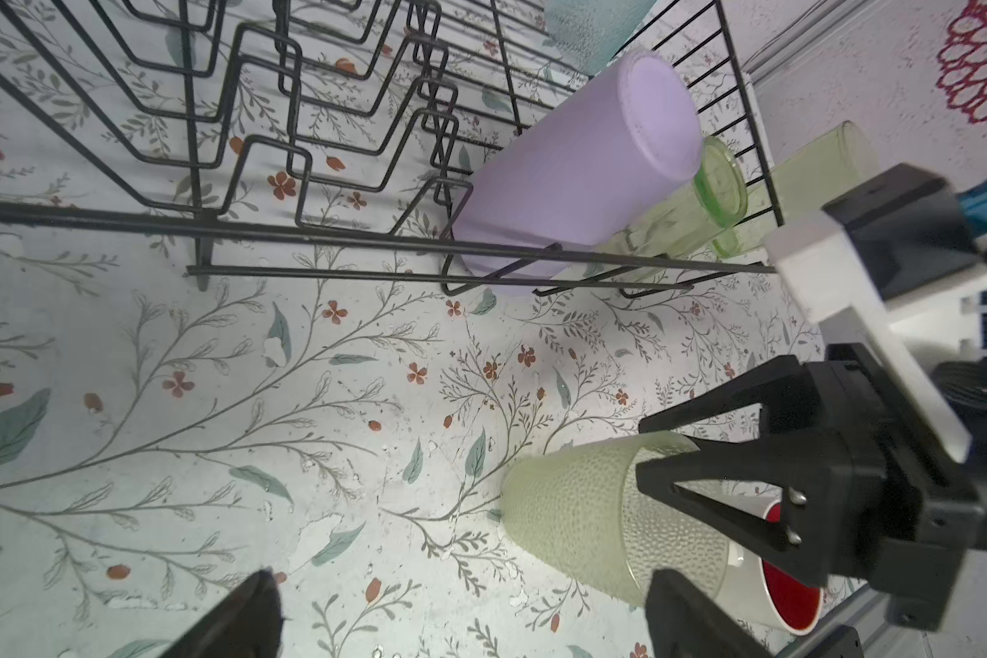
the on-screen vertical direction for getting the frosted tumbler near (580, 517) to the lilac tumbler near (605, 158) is up
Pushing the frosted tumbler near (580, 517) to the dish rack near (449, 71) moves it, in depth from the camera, farther
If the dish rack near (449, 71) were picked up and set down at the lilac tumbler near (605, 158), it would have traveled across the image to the right.
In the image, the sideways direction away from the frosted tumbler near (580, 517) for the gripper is left.
